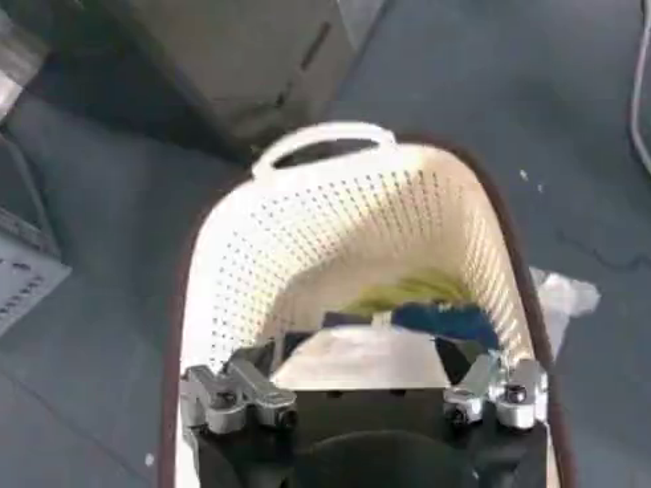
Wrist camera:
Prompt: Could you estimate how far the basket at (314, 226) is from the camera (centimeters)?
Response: 54 centimeters

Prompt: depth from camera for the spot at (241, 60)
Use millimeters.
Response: 631 millimeters

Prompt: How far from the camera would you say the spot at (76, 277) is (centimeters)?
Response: 82 centimeters

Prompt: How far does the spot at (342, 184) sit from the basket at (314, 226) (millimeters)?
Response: 76 millimeters

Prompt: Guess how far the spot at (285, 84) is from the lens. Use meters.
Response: 0.71 meters

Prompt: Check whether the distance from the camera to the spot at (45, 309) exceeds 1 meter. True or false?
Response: false

